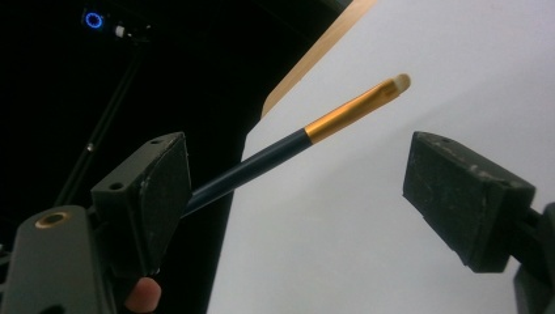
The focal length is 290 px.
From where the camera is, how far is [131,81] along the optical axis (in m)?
1.242

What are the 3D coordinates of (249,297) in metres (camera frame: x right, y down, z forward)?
(-0.033, 0.169, 0.339)

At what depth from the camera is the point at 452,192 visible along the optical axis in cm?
8.1

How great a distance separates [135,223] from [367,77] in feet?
0.882

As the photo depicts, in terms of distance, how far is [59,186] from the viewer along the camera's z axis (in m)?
1.021

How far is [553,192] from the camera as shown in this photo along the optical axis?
12.7 cm

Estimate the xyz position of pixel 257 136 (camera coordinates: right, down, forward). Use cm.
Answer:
(-3.7, -3.7, 52.9)

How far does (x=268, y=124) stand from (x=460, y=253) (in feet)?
1.414

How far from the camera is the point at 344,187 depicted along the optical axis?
0.258 metres

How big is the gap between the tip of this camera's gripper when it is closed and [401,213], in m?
0.117

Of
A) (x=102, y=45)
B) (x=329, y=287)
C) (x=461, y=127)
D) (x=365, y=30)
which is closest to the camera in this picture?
(x=461, y=127)

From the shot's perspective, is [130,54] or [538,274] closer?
[538,274]

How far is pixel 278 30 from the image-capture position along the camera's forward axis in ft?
4.306

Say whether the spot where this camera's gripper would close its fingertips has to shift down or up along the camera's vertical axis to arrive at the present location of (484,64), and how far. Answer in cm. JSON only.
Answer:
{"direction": "up", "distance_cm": 6.5}

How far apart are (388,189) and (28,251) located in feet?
0.674

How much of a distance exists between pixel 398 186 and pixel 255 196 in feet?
0.859

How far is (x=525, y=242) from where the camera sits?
6.5 centimetres

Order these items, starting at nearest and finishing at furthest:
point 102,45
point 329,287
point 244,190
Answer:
point 329,287 < point 244,190 < point 102,45

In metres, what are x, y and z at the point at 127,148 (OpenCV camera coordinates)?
(-0.601, -0.034, 1.141)

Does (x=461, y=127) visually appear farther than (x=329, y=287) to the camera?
No

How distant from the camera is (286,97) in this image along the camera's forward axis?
0.470m

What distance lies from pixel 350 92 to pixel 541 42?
16.5cm

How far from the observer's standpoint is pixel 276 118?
0.474 meters

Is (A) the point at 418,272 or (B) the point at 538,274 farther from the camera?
(A) the point at 418,272

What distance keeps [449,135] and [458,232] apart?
0.408 feet

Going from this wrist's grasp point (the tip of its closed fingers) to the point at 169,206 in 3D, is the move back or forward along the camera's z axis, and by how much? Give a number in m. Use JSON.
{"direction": "back", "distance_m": 0.025}

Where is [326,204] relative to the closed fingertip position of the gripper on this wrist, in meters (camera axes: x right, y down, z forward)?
(0.038, 0.039, 0.160)
